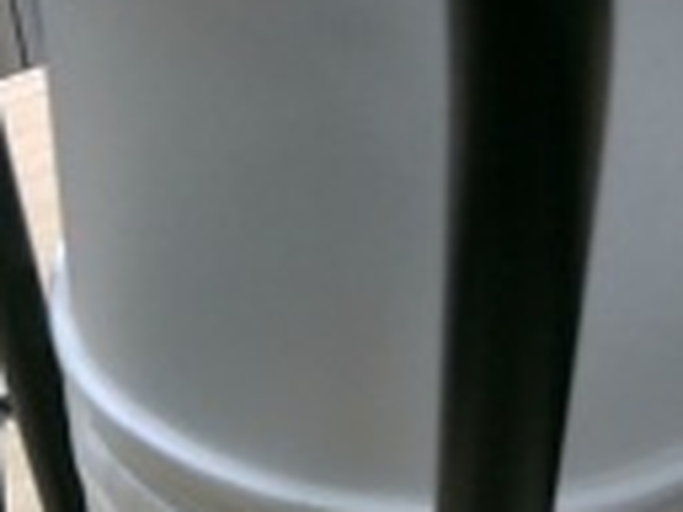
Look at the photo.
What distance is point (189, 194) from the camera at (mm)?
70 mm
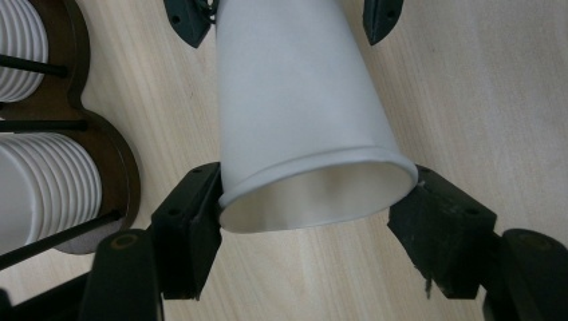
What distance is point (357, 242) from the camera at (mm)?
175 mm
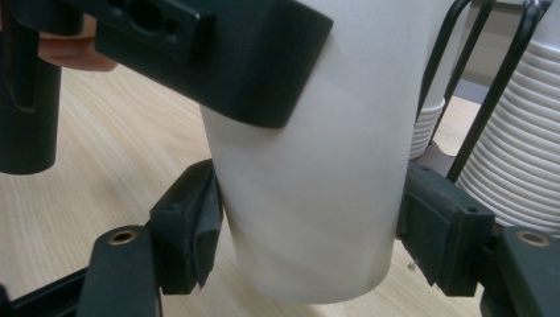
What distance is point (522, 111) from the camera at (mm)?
153 mm
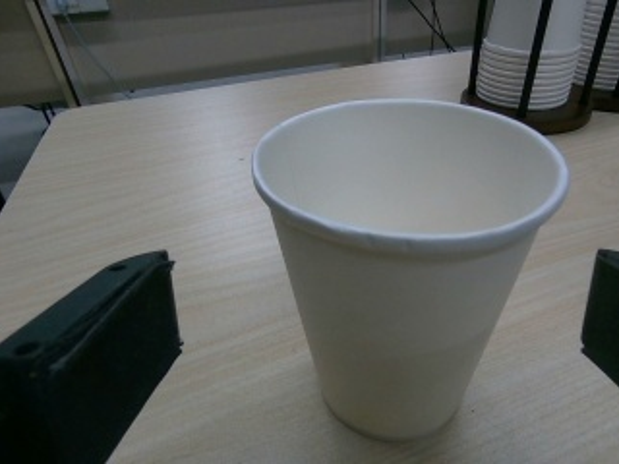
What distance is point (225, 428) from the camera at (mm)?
141 mm
